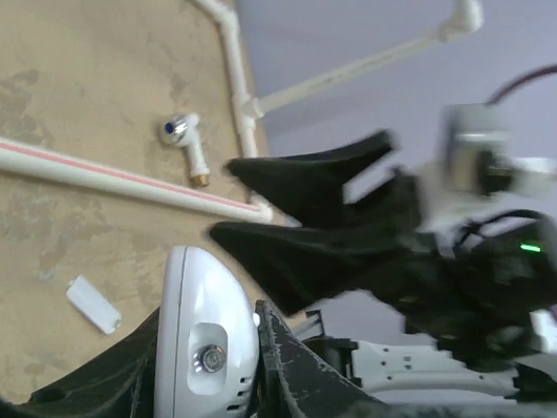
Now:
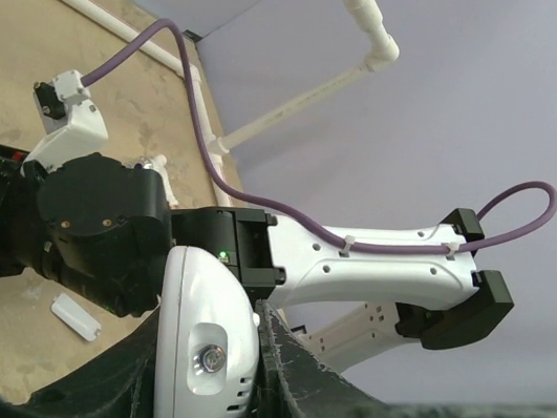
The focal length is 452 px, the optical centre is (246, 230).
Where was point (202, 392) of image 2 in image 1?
moved
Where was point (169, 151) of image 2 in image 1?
[200, 109]
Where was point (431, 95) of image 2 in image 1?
[496, 76]
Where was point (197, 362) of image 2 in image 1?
moved
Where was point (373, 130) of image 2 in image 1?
[424, 108]
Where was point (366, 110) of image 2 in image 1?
[419, 85]
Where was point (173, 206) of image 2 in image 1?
[204, 175]
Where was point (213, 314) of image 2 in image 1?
moved
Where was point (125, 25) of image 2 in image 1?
out of view
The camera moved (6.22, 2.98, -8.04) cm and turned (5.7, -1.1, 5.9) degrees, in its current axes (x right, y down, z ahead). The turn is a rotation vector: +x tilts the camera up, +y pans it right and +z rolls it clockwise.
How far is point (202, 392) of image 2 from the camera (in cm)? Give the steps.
Same point in image 1: it moved, so can't triangulate
Depth ≈ 7.9 cm
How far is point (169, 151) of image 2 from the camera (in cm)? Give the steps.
Same point in image 1: (200, 109)
Lens distortion: small
Without the rotation = (200, 109) rotated by (-5.7, 1.1, -5.9) degrees = (200, 161)
Disparity in x = 200 − 169 = 31 px
Pixels from centre = 200 − 246 = -46 px
Depth = (focal length × move right − pixels from centre × move ahead) ÷ disparity = (452 × 6.22 − (-46) × (-8.04)) ÷ 31 = (2811.44 − 369.84) ÷ 31 = 2441.6 ÷ 31 = 78.8 cm
